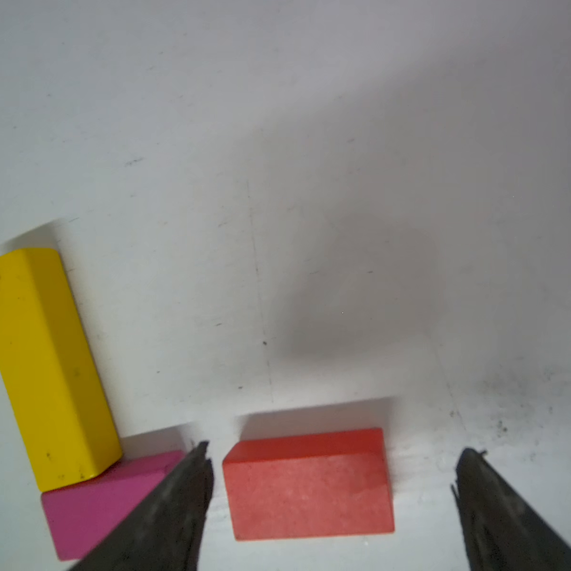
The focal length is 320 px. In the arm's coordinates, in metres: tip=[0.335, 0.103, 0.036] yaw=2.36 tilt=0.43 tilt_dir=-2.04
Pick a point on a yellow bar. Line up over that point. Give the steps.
Yellow bar: pixel (42, 366)
Where the gripper would land: (347, 417)
Error right in the picture ≈ -0.121 m
Error up in the picture ≈ 0.018 m
Picture right, in the arm's axes = (cos(yaw), sin(yaw)) = (cos(2.36), sin(2.36)) = (-0.710, 0.704)
Picture up, in the arm's axes = (-sin(yaw), cos(yaw)) = (-0.704, -0.710)
Move = error right × picture right + error up × picture up = -0.121 × (-0.710, 0.704) + 0.018 × (-0.704, -0.710) = (0.073, -0.098) m
Goal = tip + move = (0.335, 0.103) + (0.073, -0.098) = (0.408, 0.005) m
Length of the move = √(0.073² + (-0.098)²) = 0.122 m
Lined up before moving (within 0.02 m)? 0.122 ≥ 0.02, so no
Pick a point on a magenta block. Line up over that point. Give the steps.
Magenta block: pixel (104, 499)
Where the gripper would land: (347, 417)
Error right in the picture ≈ -0.096 m
Error up in the picture ≈ -0.031 m
Picture right, in the arm's axes = (cos(yaw), sin(yaw)) = (cos(2.36), sin(2.36)) = (-0.710, 0.704)
Picture up, in the arm's axes = (-sin(yaw), cos(yaw)) = (-0.704, -0.710)
Move = error right × picture right + error up × picture up = -0.096 × (-0.710, 0.704) + (-0.031) × (-0.704, -0.710) = (0.090, -0.046) m
Goal = tip + move = (0.335, 0.103) + (0.090, -0.046) = (0.425, 0.057) m
Length of the move = √(0.090² + (-0.046)²) = 0.101 m
Lined up before moving (within 0.02 m)? 0.101 ≥ 0.02, so no
